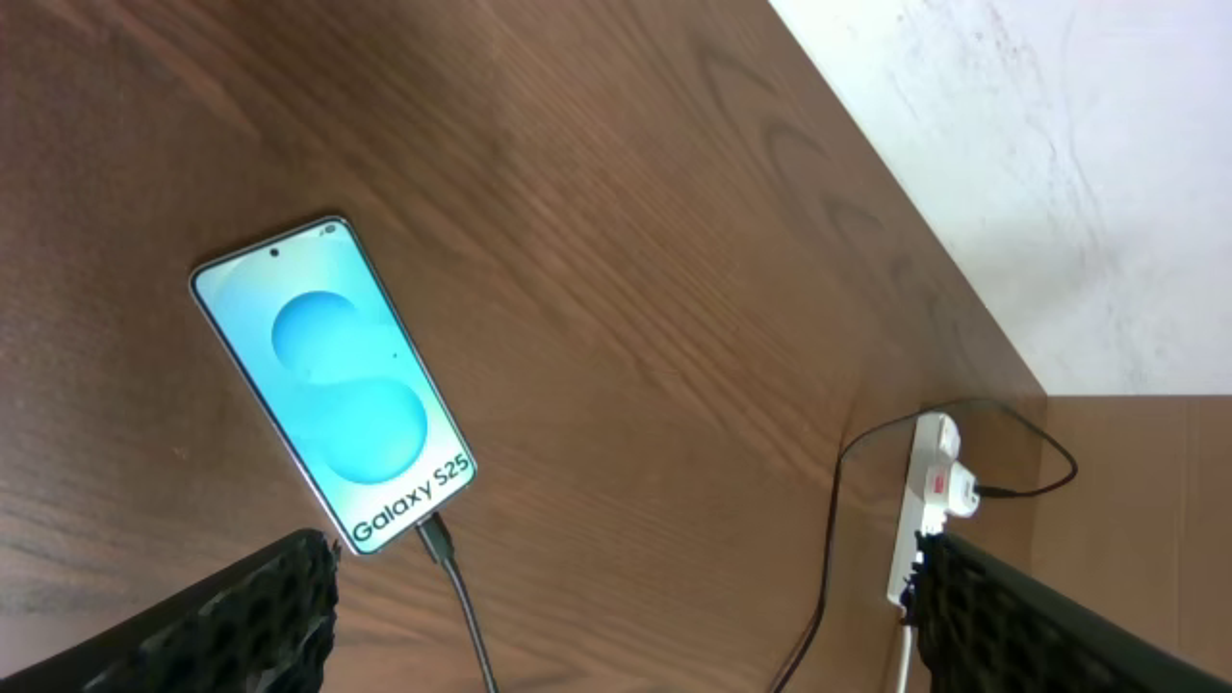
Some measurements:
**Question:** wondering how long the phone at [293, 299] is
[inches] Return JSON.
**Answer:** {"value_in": 5.6}

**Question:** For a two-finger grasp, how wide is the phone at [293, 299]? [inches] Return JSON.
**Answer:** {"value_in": 2.7}

